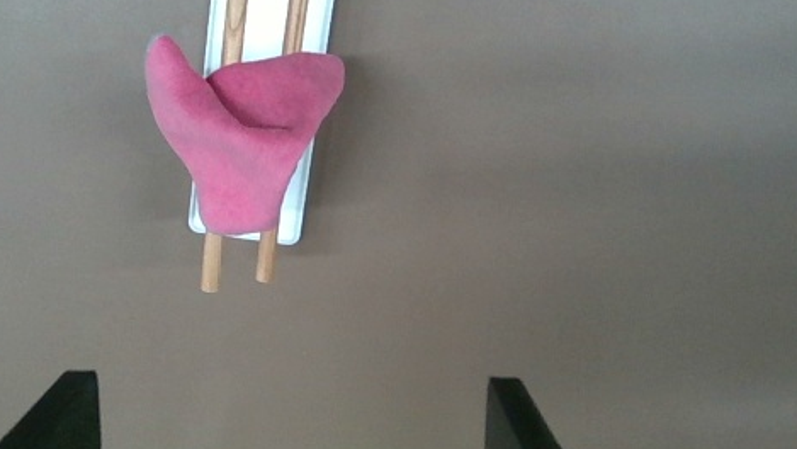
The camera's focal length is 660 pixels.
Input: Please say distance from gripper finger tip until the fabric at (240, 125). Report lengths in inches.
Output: 11.1in
